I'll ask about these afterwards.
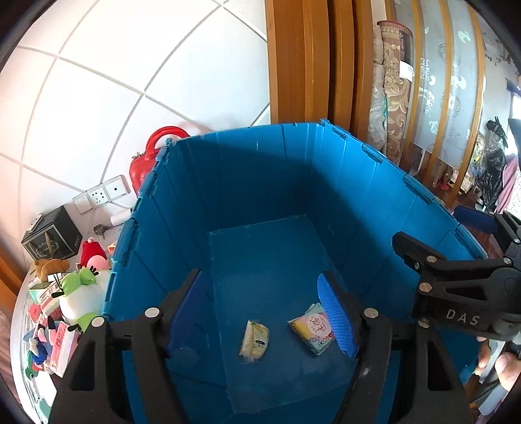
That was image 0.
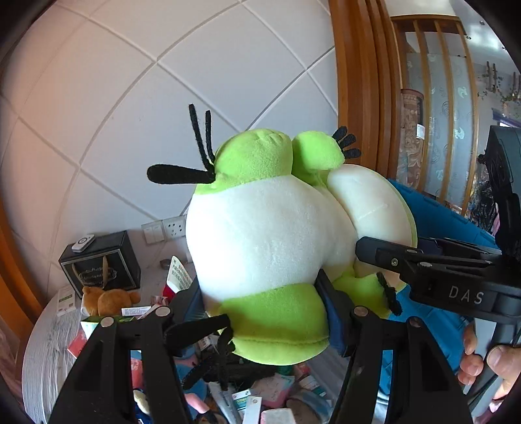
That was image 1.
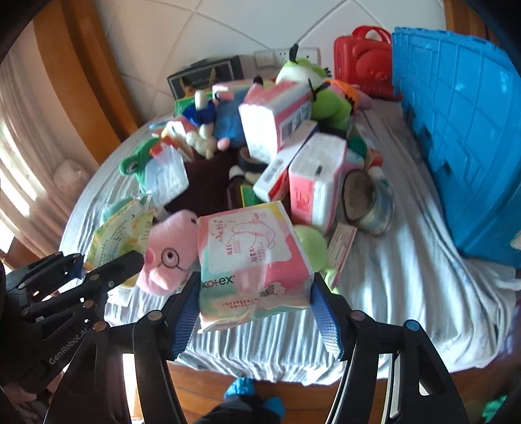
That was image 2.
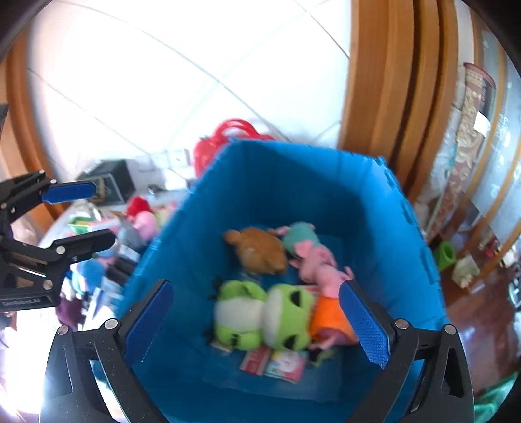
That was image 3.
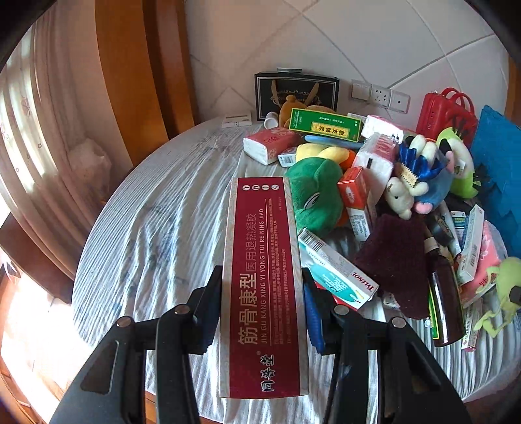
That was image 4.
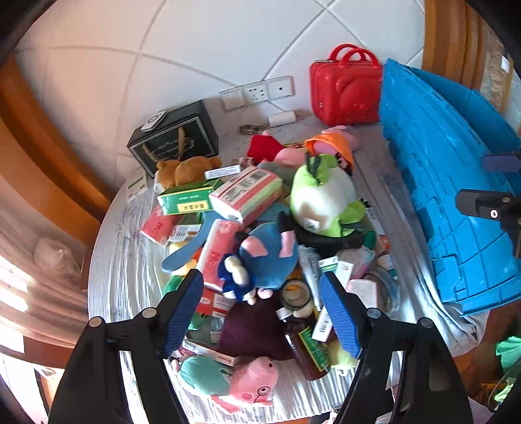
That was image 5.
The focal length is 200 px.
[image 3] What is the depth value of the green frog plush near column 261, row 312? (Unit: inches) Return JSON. {"answer_in": 13.4}
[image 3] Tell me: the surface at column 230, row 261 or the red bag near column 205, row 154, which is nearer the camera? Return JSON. {"answer": "surface at column 230, row 261"}
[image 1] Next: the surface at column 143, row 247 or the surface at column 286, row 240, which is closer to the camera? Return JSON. {"answer": "surface at column 286, row 240"}
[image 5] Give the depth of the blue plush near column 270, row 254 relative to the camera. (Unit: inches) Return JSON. {"answer_in": 11.3}
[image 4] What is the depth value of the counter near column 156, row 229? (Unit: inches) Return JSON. {"answer_in": 12.9}
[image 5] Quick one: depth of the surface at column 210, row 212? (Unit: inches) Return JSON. {"answer_in": 17.3}
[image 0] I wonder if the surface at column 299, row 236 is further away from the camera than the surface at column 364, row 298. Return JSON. {"answer": true}
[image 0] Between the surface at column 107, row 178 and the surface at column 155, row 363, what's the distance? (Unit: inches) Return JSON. {"answer_in": 30.8}
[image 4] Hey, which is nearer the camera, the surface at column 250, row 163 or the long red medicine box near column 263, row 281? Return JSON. {"answer": "long red medicine box near column 263, row 281"}
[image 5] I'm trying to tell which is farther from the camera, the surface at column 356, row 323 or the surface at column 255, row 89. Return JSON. {"answer": "surface at column 255, row 89"}
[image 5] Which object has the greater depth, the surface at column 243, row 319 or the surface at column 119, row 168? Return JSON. {"answer": "surface at column 119, row 168"}
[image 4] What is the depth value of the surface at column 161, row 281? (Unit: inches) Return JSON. {"answer_in": 10.2}
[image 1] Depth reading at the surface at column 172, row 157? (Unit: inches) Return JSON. {"answer_in": 23.4}
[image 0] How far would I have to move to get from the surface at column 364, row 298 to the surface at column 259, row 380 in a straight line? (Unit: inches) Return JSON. {"answer_in": 7.2}
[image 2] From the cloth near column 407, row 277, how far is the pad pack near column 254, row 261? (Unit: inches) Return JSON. {"answer_in": 8.3}
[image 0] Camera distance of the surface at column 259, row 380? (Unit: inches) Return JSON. {"answer_in": 8.0}
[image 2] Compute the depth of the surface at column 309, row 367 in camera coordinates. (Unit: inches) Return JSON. {"answer_in": 7.0}
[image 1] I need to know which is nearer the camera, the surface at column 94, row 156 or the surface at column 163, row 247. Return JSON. {"answer": "surface at column 94, row 156"}
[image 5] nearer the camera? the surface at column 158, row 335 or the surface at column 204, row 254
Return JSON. {"answer": "surface at column 158, row 335"}
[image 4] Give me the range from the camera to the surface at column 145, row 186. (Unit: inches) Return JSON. {"answer_in": 16.6}
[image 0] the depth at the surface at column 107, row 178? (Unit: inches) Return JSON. {"answer_in": 22.7}
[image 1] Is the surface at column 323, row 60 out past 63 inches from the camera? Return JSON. {"answer": false}
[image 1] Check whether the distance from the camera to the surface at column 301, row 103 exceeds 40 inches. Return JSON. {"answer": false}
